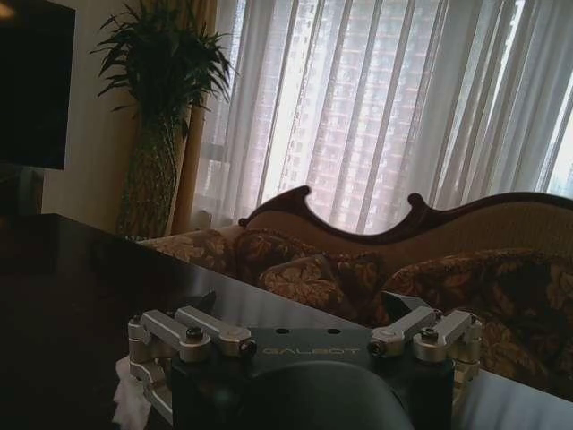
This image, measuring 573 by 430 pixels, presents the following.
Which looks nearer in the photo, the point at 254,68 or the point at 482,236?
the point at 482,236

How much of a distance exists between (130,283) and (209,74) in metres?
1.885

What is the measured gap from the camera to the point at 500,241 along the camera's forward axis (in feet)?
4.739

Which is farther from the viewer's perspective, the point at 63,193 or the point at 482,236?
the point at 63,193

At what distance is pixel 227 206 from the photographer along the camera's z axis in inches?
109.66

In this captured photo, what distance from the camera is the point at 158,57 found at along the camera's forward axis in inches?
73.86

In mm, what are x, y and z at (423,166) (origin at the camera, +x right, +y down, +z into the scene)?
(879, -320, 2174)

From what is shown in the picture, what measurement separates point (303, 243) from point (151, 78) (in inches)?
49.22

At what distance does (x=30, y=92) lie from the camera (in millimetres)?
2006

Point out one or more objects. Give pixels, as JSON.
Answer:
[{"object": "white tissue", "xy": [132, 405]}]

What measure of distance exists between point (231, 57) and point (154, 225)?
141.2 cm

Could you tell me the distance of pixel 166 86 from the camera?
195.3 centimetres

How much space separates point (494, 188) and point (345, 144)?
3.069ft

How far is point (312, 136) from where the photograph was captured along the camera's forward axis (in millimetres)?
2439

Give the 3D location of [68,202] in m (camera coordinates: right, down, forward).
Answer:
(-1.566, -0.115, 2.553)

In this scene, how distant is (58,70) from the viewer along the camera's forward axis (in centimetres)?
204.5

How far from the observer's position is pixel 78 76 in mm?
2375
